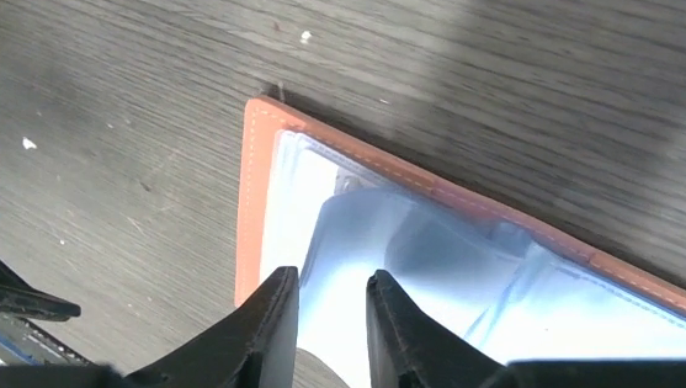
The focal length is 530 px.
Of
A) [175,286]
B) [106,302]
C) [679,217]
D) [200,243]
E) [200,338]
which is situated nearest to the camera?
[200,338]

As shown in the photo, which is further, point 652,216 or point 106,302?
point 106,302

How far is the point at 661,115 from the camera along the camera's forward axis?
109 millimetres

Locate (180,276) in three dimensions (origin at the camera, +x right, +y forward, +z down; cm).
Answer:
(-7.4, 24.0, 3.8)

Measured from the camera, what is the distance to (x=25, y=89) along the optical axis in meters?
0.220

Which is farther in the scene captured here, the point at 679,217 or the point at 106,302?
the point at 106,302

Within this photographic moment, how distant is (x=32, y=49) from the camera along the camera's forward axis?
0.202 m

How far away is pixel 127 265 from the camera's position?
26.0 centimetres

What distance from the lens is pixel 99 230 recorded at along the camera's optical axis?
0.837ft

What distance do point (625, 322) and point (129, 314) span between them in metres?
0.249

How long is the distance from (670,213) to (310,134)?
92mm

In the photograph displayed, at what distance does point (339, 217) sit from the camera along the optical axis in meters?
0.156

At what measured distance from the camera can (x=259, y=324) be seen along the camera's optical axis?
9.9 centimetres

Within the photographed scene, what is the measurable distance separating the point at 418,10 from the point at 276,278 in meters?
0.072

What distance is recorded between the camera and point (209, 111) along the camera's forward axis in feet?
0.567

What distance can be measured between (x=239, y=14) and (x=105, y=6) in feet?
0.179

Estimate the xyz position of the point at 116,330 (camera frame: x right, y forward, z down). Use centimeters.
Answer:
(-13.6, 31.4, 8.2)

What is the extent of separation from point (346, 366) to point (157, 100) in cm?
11.6

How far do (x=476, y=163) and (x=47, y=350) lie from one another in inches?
15.51

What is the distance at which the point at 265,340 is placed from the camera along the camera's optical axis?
92 millimetres

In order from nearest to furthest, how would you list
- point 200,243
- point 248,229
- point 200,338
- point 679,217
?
point 200,338 < point 679,217 < point 248,229 < point 200,243

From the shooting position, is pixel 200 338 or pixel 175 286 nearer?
pixel 200 338

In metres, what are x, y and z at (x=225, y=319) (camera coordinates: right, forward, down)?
(-0.023, 0.102, 0.024)
